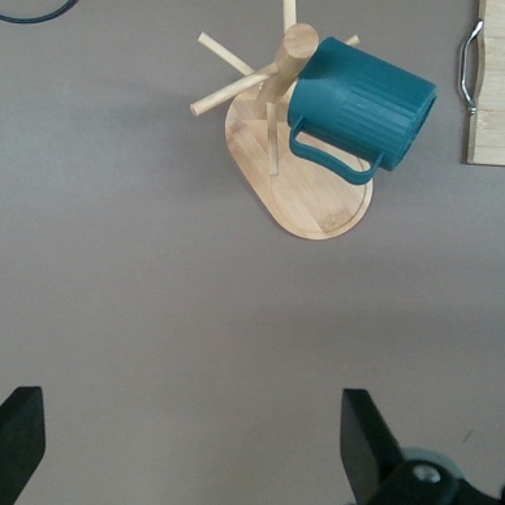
Operator: How far are you from the cup at (357,102)? Measure from the fingertips.
Robot: 299 millimeters.
